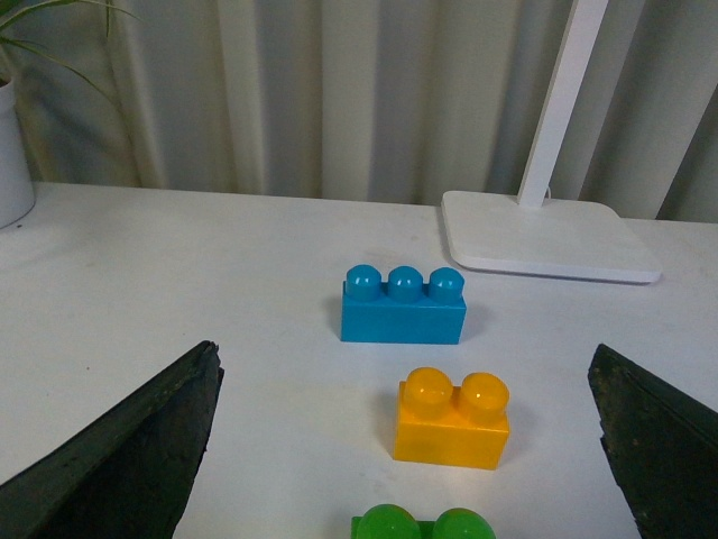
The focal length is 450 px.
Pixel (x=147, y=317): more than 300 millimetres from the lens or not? Yes
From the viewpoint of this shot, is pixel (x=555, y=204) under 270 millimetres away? No
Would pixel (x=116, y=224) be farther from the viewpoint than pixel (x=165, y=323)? Yes
